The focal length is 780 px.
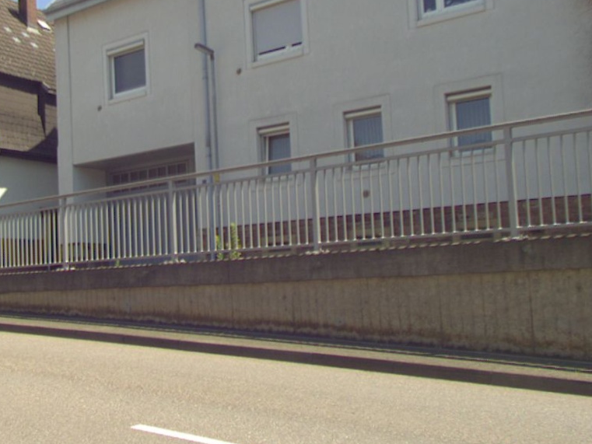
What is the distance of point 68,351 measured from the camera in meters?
9.99

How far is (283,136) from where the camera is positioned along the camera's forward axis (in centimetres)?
1858

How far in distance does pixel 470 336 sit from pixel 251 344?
2510 mm

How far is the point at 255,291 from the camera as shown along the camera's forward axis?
10922mm

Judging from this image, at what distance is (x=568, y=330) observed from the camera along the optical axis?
29.1 feet

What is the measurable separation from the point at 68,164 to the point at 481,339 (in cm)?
1492

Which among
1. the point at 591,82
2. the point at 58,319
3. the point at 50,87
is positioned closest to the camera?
the point at 58,319

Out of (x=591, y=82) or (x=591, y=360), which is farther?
(x=591, y=82)

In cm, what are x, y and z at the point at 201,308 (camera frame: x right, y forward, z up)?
(-139, 1137, -123)

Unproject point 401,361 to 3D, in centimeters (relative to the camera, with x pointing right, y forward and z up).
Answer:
(108, 863, -145)

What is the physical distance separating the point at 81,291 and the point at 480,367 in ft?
23.0

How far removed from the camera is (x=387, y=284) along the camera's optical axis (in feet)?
32.6

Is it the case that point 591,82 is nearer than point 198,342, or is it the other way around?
point 198,342

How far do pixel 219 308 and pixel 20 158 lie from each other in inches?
612

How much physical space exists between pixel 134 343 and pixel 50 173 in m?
16.6

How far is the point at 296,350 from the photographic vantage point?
9325mm

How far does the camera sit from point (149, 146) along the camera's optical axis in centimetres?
1989

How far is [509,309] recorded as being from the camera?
30.1 feet

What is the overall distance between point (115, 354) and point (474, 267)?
442 centimetres

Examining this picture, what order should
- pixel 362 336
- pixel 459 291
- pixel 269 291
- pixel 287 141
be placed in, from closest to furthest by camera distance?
pixel 459 291
pixel 362 336
pixel 269 291
pixel 287 141

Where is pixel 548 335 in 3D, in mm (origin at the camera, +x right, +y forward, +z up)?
(2628, 8973, -1182)

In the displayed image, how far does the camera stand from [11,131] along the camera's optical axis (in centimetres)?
2410

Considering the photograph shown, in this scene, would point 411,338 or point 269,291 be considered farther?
point 269,291
